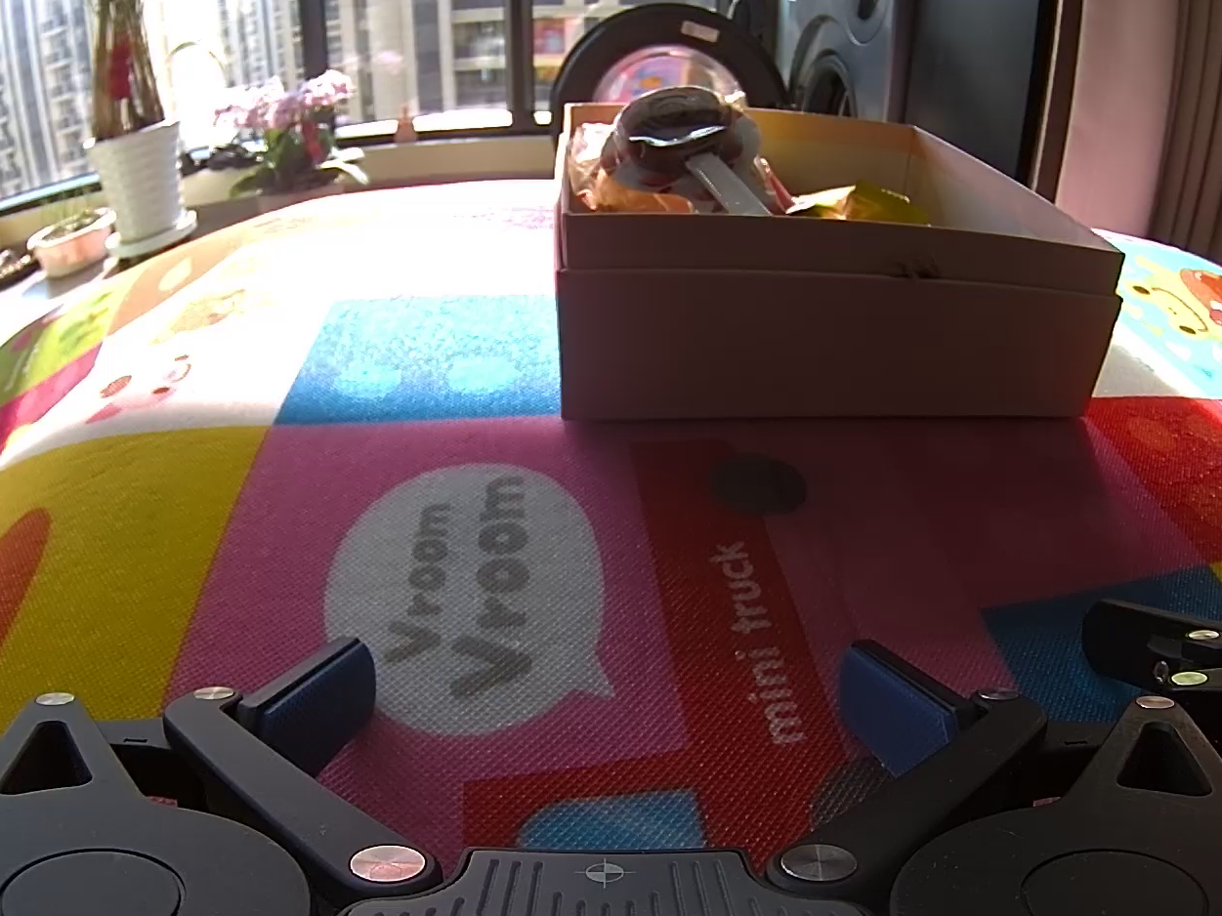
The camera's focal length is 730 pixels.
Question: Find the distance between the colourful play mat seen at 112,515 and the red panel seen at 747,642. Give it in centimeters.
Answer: ~19.5 centimeters.

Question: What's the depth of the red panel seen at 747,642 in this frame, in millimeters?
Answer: ~168 millimeters.

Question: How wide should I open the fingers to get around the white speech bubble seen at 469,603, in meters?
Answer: ~0.072 meters.

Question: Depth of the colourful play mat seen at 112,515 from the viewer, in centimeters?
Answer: ~19.6 centimeters.

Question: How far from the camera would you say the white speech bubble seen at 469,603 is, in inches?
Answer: ~7.0 inches.

